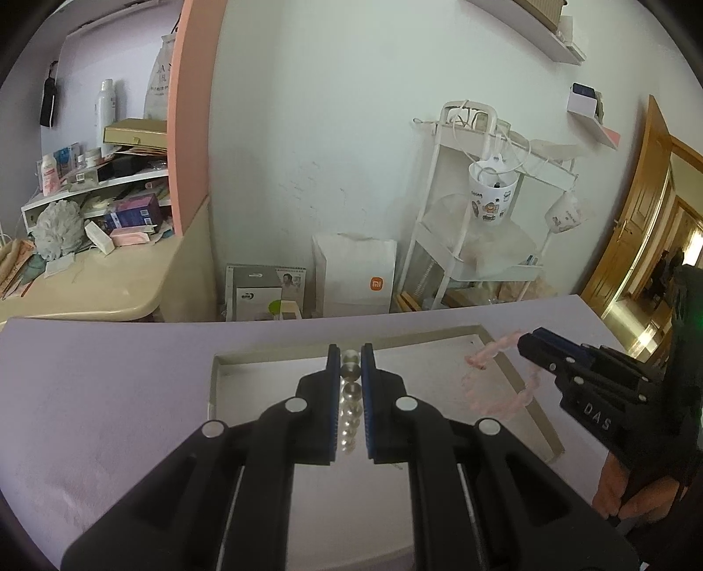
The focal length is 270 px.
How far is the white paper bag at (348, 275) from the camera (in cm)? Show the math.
Actual size ≈ 23.5 cm
Opposite edges: (315, 275), (393, 275)
Size in the image = 393 − 315 = 78 px
Distance = focal length × actual size / size in the image = 270 × 23.5 / 78 = 81.3 cm
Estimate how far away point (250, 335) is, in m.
0.272
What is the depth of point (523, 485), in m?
0.042
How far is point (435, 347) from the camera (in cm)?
28.6
